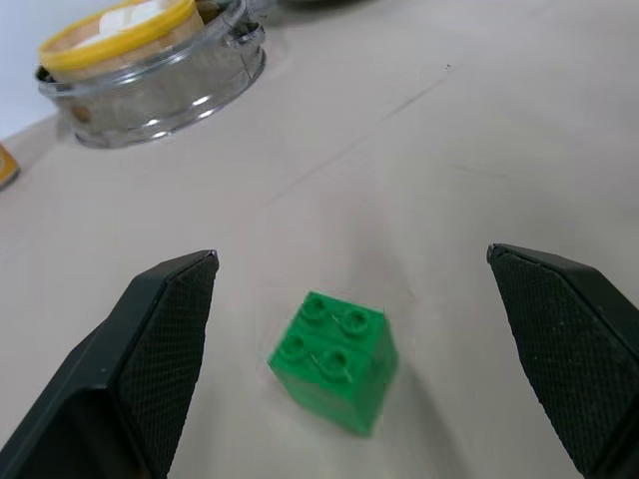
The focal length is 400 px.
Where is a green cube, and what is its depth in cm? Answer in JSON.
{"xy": [331, 355], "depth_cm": 12.4}
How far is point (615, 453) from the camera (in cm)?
6.0
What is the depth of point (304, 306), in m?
0.14
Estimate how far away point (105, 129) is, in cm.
35.4
